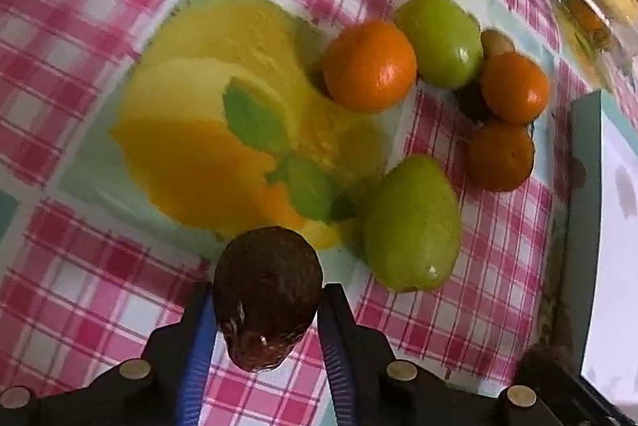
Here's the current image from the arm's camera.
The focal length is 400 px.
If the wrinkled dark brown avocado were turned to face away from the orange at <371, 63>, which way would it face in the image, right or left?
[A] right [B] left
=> B
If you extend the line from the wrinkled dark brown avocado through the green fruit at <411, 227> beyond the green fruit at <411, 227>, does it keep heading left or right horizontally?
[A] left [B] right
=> B
